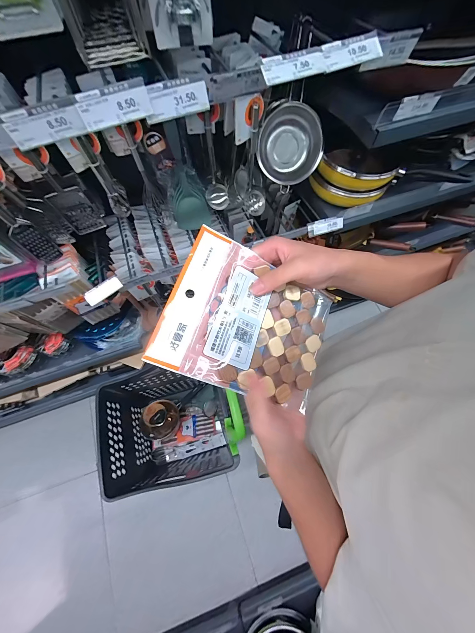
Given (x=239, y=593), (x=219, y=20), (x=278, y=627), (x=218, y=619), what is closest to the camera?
(x=219, y=20)

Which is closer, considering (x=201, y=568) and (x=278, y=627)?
(x=278, y=627)

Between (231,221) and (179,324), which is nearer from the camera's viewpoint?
(179,324)

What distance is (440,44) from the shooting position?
1.707 ft

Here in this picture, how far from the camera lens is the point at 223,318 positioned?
256mm

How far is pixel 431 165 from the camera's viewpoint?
31.70 inches

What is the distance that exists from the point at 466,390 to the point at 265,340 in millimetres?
173

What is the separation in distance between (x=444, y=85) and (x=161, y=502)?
71.56 inches

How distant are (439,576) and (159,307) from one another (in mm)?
1068

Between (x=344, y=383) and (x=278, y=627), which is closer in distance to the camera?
(x=344, y=383)

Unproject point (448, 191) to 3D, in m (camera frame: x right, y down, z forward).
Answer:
(0.722, -0.427, 0.825)

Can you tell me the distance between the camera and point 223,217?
2.942 ft

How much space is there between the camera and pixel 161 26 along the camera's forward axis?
392 mm

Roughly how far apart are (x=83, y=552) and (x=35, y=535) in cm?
24.7

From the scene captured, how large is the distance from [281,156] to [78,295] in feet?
2.599

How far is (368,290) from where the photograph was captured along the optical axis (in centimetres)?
33.1

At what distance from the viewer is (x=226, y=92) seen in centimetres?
40.8

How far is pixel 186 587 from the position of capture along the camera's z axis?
1.101m

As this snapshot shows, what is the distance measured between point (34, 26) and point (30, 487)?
1726 millimetres

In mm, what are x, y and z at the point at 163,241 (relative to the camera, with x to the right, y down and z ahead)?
(-254, -257, 857)

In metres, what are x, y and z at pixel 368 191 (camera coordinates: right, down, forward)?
(0.399, -0.379, 0.739)

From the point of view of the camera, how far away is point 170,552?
1170 mm

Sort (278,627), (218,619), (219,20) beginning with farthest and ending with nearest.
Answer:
(218,619), (278,627), (219,20)
